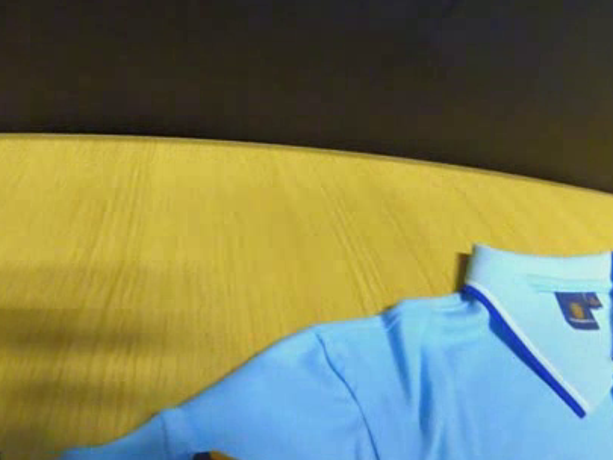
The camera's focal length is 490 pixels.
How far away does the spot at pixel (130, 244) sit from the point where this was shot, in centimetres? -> about 22.4 cm
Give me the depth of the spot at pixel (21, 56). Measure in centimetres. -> about 22.4 cm
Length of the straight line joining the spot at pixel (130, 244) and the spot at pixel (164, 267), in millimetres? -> about 23 mm
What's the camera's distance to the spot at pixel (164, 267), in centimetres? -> about 21.8 cm
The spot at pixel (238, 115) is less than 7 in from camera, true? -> no
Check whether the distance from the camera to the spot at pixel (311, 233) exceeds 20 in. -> no
